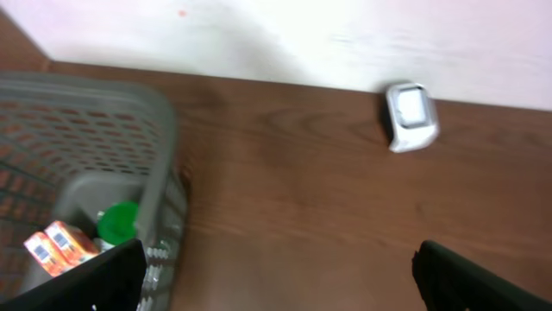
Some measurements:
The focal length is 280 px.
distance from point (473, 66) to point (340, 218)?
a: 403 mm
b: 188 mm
a
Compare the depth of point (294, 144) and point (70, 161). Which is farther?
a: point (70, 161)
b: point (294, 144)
b
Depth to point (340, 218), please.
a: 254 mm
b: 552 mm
b
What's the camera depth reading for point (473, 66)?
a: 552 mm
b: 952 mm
a
